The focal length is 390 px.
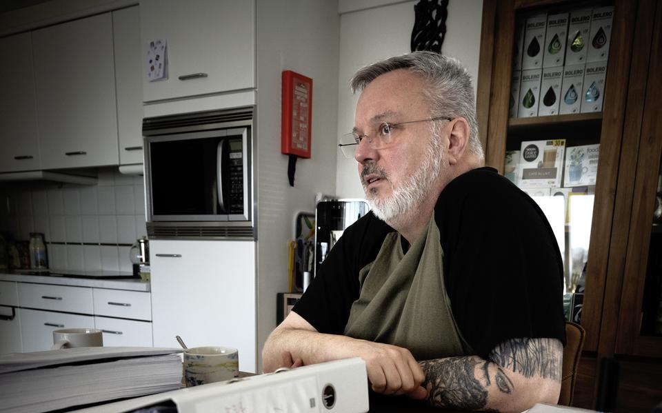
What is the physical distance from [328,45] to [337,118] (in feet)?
1.45

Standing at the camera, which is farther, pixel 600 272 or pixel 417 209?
pixel 600 272

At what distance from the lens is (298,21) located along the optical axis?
2.13 meters

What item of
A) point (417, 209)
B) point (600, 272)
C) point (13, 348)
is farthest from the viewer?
point (13, 348)

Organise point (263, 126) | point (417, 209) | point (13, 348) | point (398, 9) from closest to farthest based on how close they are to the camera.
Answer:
point (417, 209)
point (263, 126)
point (398, 9)
point (13, 348)

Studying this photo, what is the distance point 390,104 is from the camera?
0.94 metres

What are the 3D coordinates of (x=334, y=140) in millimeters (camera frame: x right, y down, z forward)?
(20, -421, 2498)

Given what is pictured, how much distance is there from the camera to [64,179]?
9.23 feet

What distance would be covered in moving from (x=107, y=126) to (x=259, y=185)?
4.15 ft

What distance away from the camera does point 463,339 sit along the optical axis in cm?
73

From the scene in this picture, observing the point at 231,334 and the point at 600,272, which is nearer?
the point at 600,272

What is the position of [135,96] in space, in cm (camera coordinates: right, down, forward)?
(-119, -67, 240)

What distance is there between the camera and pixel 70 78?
2.60 meters

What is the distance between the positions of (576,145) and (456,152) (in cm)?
112

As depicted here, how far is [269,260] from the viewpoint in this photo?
6.57 feet

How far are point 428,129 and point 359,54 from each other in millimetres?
1689

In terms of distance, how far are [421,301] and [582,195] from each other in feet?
4.36

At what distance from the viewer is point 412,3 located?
2.27 meters

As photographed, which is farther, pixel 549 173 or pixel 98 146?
pixel 98 146

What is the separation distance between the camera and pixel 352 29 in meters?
2.46

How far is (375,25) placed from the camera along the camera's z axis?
7.83 feet

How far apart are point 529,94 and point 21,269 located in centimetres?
370

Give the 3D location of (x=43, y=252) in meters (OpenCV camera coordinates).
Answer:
(-2.31, 0.37, 3.15)
